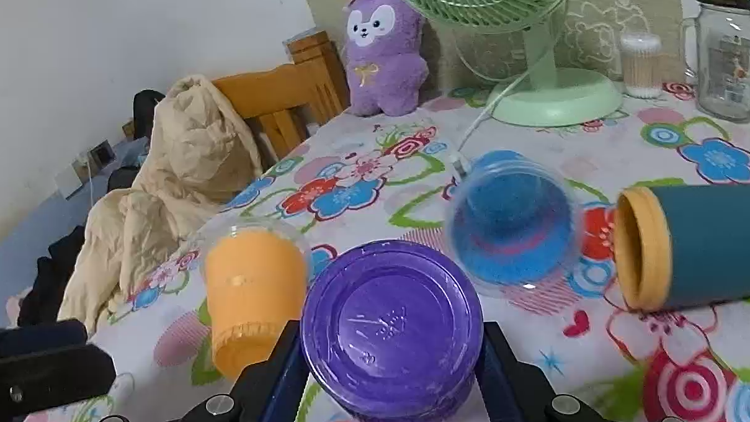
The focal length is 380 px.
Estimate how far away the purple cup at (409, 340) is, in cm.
10.9
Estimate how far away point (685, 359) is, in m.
0.138
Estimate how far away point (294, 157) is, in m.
0.514
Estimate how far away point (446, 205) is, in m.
0.308
